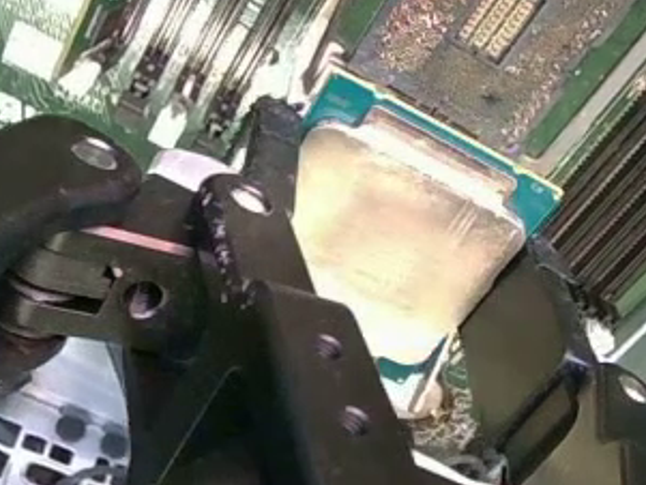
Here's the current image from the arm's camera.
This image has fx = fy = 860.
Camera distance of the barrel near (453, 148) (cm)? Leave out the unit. Not in frame
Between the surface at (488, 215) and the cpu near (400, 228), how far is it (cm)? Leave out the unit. 1.5
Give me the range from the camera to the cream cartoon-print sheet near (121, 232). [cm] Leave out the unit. Can't see any cream cartoon-print sheet
